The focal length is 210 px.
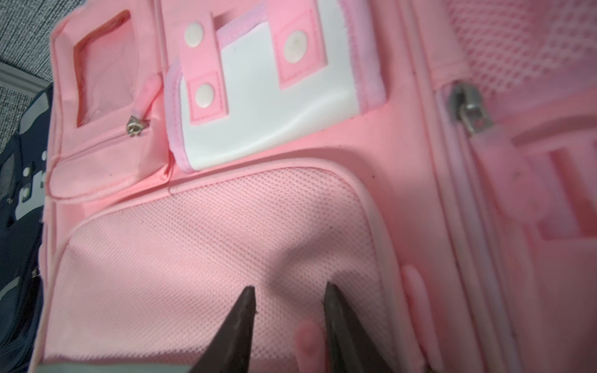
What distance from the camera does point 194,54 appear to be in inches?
4.70

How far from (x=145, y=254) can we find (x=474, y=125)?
0.174 metres

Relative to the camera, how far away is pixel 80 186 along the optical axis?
0.483 ft

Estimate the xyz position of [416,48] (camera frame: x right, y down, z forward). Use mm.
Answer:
(48, -49, 81)

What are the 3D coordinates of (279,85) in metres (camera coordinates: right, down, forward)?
(-0.006, -0.043, 0.100)

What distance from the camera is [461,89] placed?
71mm

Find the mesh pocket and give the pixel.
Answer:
(226, 226)

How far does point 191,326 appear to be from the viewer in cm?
11.5

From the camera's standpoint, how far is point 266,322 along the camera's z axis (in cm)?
9.9

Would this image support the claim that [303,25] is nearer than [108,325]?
Yes

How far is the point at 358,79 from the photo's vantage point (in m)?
0.084

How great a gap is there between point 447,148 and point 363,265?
53 millimetres

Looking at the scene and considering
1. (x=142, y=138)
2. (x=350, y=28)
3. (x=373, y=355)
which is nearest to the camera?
(x=373, y=355)

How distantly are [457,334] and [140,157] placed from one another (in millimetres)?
180

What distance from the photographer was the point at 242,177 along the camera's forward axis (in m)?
0.111

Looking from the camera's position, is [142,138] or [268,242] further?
[142,138]

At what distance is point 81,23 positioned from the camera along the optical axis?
0.178 meters

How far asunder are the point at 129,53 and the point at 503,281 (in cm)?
25.3
